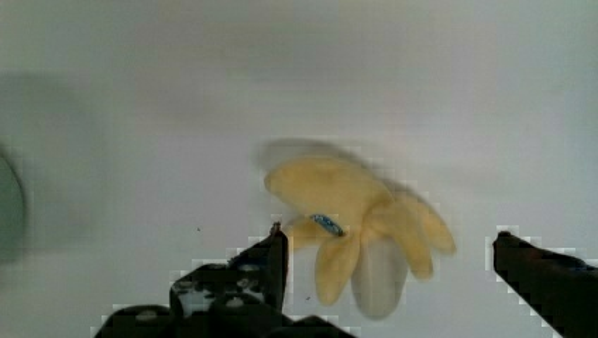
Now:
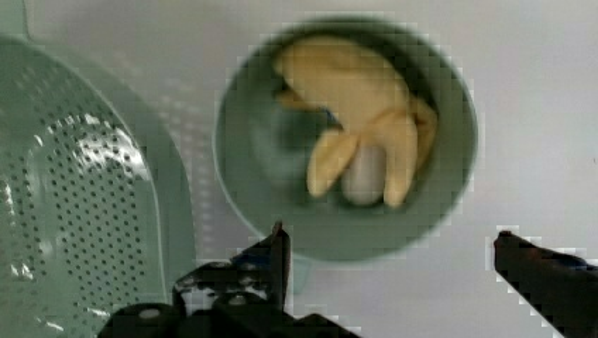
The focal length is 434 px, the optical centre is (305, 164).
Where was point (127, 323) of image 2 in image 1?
on the gripper
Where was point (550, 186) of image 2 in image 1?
out of view
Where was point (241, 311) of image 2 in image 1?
on the gripper
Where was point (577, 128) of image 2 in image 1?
out of view
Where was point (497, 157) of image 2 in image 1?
out of view
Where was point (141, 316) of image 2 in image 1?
on the gripper
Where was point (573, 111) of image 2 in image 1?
out of view
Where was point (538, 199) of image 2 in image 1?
out of view
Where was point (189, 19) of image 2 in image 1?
out of view
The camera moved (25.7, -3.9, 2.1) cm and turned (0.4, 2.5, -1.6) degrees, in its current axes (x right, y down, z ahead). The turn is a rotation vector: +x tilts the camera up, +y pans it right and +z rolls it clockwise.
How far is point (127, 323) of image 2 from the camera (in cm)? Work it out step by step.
Same point in image 1: it moves with the camera, so can't triangulate
Depth by eye ~ 9.1 cm
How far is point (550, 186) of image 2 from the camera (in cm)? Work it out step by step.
Same point in image 1: out of view, so can't triangulate
Depth by eye ~ 28.7 cm
